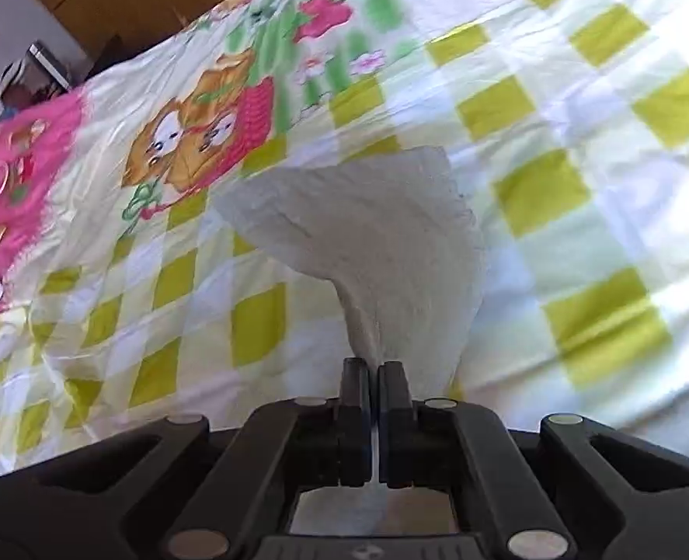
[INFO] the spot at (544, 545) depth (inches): 2.3
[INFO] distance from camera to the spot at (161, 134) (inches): 32.2
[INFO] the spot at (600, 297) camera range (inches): 11.5
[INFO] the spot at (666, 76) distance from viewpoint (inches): 13.2
